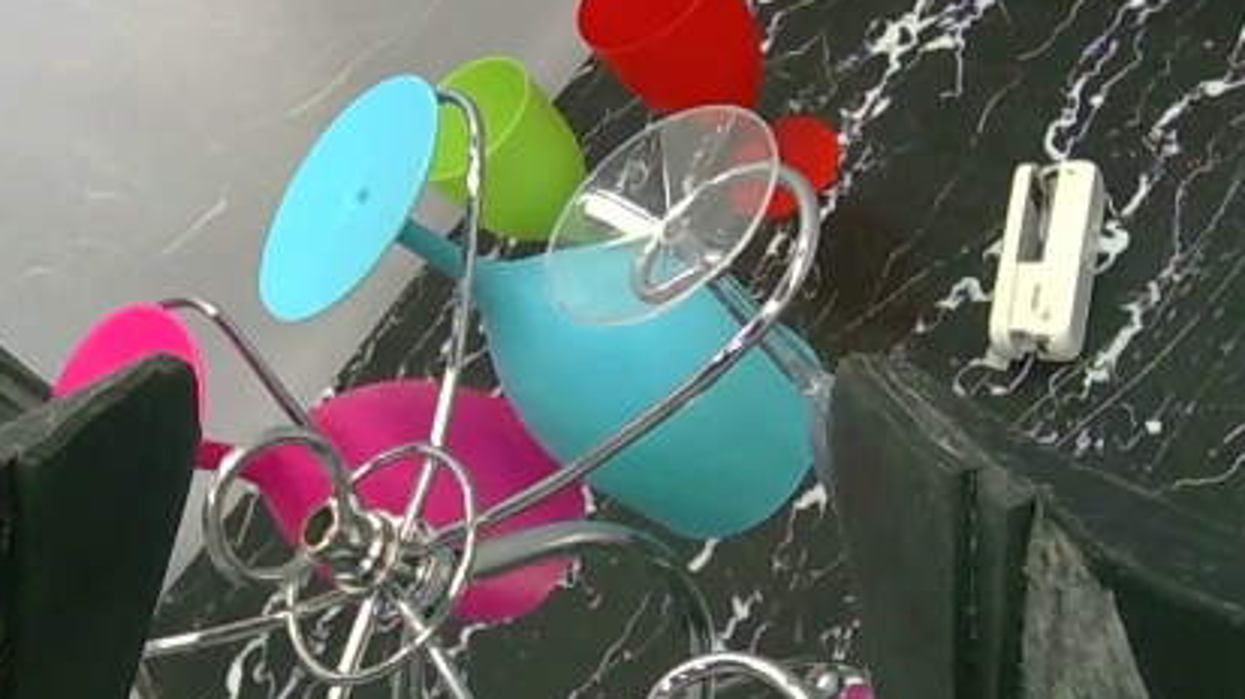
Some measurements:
How wide is the small white clip at [1047, 257] where the fingers would close on it?
(1) 0.025 meters
(2) 0.044 meters
Answer: (2) 0.044 meters
Depth check: which is nearer the camera, the rack hub at [348, 549] or the small white clip at [1047, 257]?
(1) the small white clip
(2) the rack hub
Answer: (2) the rack hub
